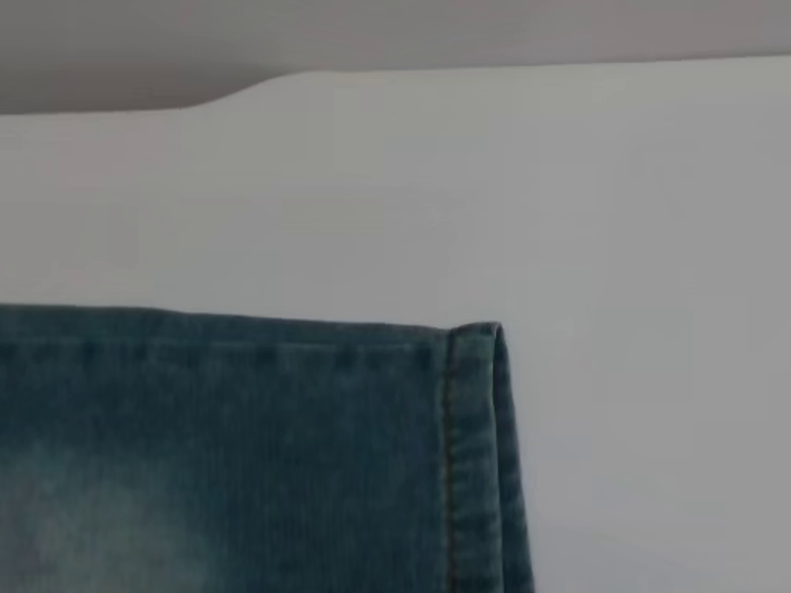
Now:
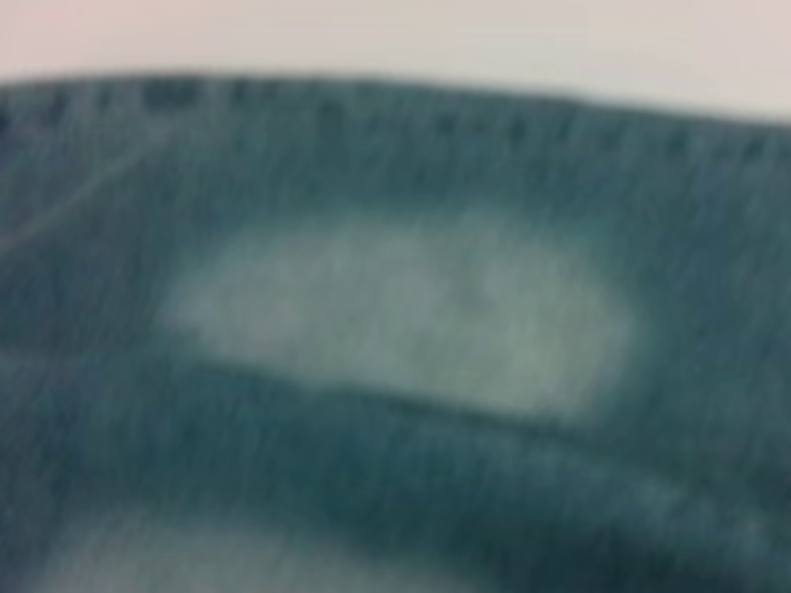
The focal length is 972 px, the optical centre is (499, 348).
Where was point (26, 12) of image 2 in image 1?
out of view
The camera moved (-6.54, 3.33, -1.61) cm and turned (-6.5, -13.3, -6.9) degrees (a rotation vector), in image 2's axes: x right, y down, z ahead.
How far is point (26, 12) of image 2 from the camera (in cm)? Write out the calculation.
Match in image 1: out of view, so can't triangulate
Depth by eye ~ 46.8 cm
